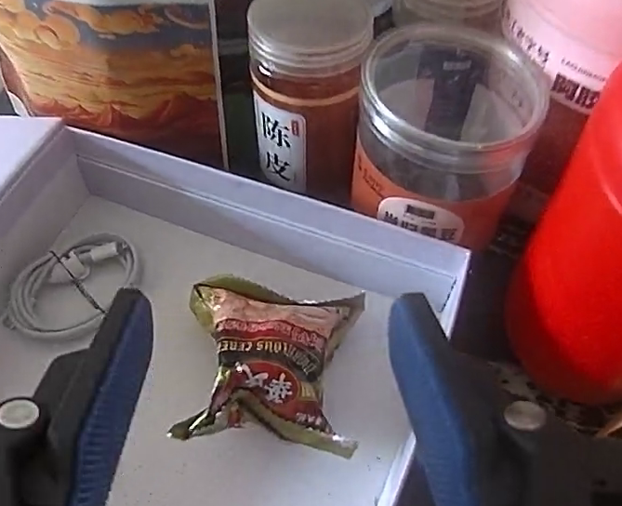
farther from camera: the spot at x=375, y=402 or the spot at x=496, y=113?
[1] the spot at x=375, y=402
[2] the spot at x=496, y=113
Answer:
1
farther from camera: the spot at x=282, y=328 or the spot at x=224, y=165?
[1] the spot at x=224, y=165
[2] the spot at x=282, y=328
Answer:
1
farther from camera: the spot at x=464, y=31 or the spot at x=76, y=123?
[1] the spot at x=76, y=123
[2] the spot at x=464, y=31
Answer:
1
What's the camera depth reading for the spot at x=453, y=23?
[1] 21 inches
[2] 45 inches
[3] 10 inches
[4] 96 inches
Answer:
3
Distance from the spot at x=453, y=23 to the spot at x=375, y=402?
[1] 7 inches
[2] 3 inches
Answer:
1
